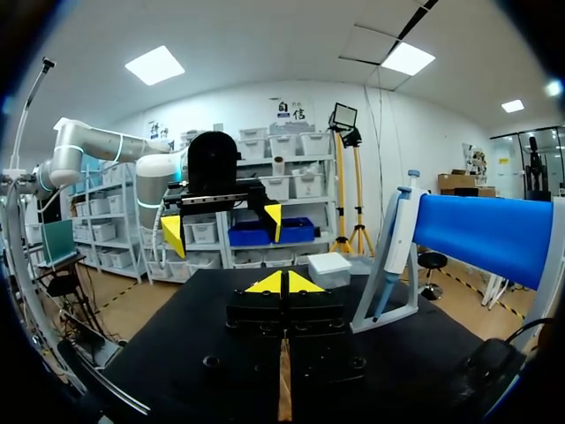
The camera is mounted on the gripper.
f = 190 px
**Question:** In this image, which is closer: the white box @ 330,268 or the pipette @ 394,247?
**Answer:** the pipette

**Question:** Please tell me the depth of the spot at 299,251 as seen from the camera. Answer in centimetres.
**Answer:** I'd estimate 225.9cm.

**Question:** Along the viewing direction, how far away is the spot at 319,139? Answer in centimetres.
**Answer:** Estimated at 177.0cm.

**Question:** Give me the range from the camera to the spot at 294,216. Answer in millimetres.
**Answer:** Close to 2366mm.

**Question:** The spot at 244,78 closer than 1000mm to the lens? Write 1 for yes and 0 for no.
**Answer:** 0

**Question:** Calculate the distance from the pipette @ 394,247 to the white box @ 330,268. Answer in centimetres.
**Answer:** Best guess: 29.5cm.

